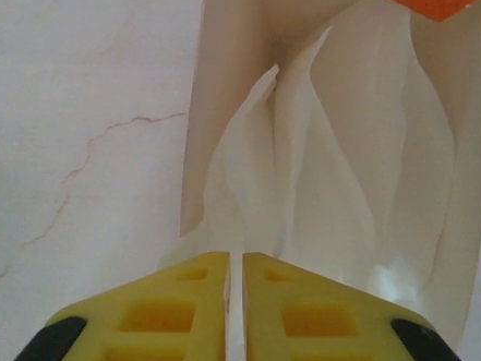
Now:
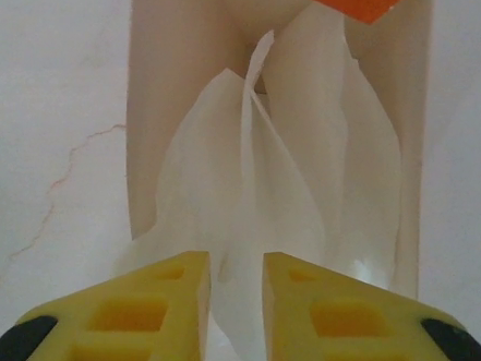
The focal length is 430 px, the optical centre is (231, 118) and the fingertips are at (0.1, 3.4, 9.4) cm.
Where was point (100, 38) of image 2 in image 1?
[125, 29]
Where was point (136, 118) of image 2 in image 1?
[197, 110]
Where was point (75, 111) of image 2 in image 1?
[96, 102]
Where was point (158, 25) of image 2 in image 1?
[222, 13]
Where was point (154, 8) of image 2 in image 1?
out of view
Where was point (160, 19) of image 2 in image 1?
[224, 6]
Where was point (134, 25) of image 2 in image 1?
[206, 10]
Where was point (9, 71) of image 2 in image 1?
[29, 58]
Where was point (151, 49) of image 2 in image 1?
[215, 36]
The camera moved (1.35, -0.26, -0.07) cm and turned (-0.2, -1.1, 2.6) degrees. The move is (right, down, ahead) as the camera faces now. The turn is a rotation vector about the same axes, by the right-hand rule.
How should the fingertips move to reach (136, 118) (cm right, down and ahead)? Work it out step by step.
Match in image 1: (197, 110)
Lens distortion: small
Without the rotation = (197, 110) rotated by (0.2, 1.1, -2.6) degrees = (205, 110)
Disparity in x = 205 - 136 = 69 px
Pixels from centre = 205 - 231 = -26 px
Depth = (focal length * move right - pixels from centre * move ahead) / disparity = (430 * 1.35 - (-26) * (-0.07)) / 69 = (580.5 - 1.82) / 69 = 578.68 / 69 = 8.4 cm
Right of the camera = (x - centre x) * depth / focal length = (136 - 231) * 8.4 / 430 = -1.9 cm
Down from the camera = (y - centre y) * depth / focal length = (118 - 118) * 8.4 / 430 = 0.0 cm
From the fingertips = (right, down, depth) - fingertips = (-1.9, 0.0, 8.4) - (0.1, 3.4, 9.4) = (-2.0, -3.4, -1.0) cm
Between the fingers? no
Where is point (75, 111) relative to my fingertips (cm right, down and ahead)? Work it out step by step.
Match in image 1: (96, 102)
Lens distortion: small
Without the rotation = (96, 102) rotated by (0.2, 1.1, -2.6) degrees = (104, 107)
Disparity in x = 104 - 75 = 29 px
Pixels from centre = 104 - 231 = -127 px
Depth = (focal length * move right - pixels from centre * move ahead) / disparity = (430 * 1.35 - (-127) * (-0.07)) / 29 = (580.5 - 8.89) / 29 = 571.61 / 29 = 19.7 cm
Right of the camera = (x - centre x) * depth / focal length = (75 - 231) * 19.7 / 430 = -7.1 cm
Down from the camera = (y - centre y) * depth / focal length = (111 - 118) * 19.7 / 430 = -0.3 cm
From the fingertips = (right, down, depth) - fingertips = (-7.1, -0.3, 19.7) - (0.1, 3.4, 9.4) = (-7.2, -3.7, 10.3) cm
Between the fingers? no
